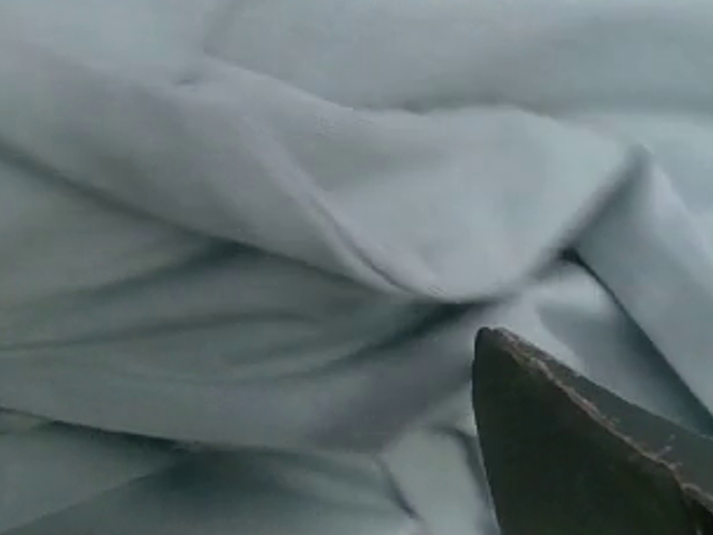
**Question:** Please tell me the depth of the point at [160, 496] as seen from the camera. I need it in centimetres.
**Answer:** 16.8

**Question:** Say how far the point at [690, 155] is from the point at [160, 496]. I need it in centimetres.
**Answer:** 13.0

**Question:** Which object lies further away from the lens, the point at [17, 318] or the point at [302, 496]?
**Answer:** point at [302, 496]

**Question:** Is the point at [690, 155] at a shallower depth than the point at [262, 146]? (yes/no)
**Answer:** No.

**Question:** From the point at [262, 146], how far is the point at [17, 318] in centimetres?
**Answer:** 4.9

